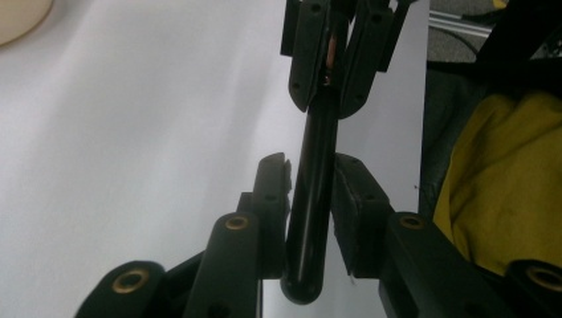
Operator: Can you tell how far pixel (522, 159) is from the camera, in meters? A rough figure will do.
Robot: 0.24
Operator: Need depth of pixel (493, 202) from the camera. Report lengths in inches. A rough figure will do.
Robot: 9
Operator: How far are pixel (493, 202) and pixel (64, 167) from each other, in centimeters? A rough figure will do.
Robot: 31
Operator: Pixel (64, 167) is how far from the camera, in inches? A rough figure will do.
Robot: 7
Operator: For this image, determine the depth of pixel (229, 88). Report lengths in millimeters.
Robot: 196
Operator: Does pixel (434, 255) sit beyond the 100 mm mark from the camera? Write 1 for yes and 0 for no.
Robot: 0
